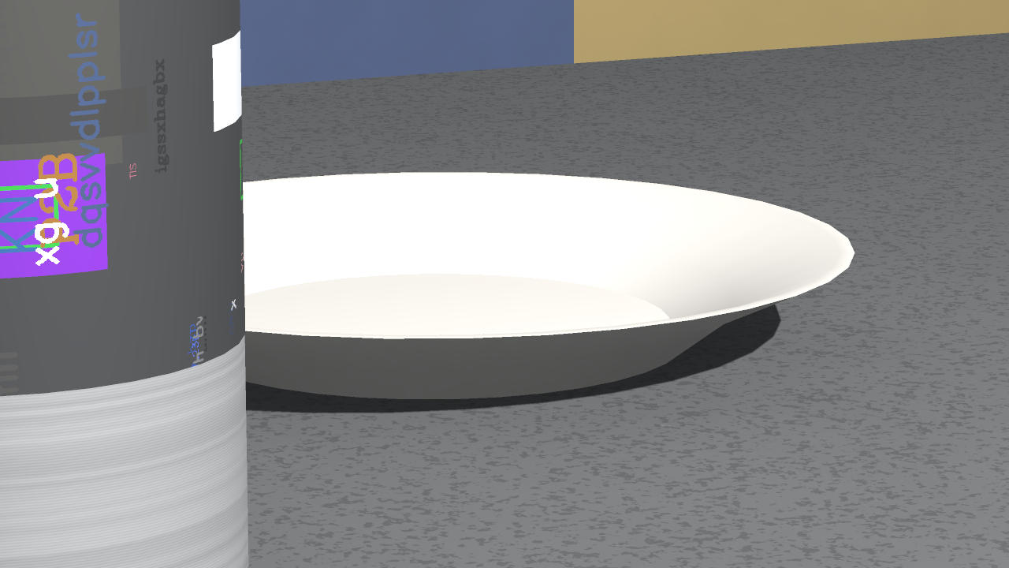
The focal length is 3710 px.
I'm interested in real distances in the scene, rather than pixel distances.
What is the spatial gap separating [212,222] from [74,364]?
3.5cm

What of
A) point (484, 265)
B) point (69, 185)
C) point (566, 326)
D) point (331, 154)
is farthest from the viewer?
point (331, 154)

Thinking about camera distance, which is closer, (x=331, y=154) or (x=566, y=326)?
(x=566, y=326)

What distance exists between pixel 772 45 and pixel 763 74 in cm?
280.8

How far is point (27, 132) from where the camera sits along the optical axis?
1.861 feet

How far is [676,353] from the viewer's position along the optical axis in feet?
2.502

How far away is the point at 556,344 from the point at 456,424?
26mm

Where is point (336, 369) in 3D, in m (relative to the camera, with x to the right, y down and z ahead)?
(-0.033, 0.017, 0.731)

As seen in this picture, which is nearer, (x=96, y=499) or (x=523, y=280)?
(x=96, y=499)

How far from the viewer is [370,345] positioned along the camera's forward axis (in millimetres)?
708

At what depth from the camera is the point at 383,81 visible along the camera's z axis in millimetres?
1145

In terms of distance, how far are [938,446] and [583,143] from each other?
1.126ft

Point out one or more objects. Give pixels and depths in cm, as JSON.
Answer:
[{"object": "plate", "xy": [504, 279], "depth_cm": 83.5}]

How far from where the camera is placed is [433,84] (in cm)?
114.1

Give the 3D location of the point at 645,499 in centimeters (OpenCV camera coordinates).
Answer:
(2.5, 3.9, 66.6)

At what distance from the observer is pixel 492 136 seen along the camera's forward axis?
3.431 feet

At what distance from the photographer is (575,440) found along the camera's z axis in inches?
27.88

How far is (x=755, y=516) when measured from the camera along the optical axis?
65.5 cm
